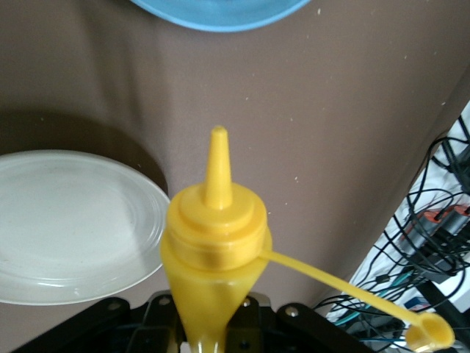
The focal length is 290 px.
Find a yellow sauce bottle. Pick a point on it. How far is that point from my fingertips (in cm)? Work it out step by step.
Where the fingertips would meet: at (218, 281), depth ≈ 16.4 cm
Yellow sauce bottle: at (216, 235), depth ≈ 9.4 cm
Ahead = object depth − fingertip depth = 9.4 − 16.4 = -7.0 cm
Right of the fingertips ≈ 0.4 cm
Down from the fingertips ≈ -4.1 cm
Distance = √(ahead² + right² + down²) = √((-7.0)² + 0.4² + (-4.1)²) = 8.1 cm
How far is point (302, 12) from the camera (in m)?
0.23
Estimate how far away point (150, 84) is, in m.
0.22
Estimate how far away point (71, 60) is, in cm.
19.3
